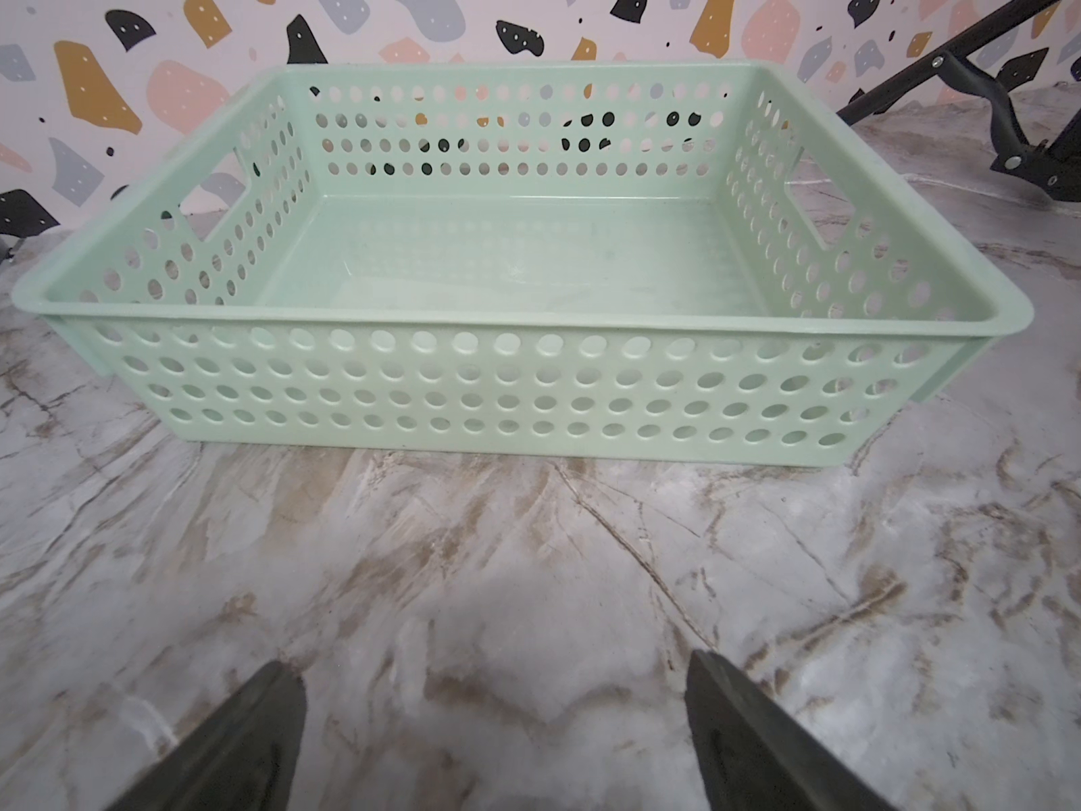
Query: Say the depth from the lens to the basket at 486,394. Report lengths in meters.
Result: 0.174 m
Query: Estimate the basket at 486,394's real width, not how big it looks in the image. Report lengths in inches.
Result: 13.0 in
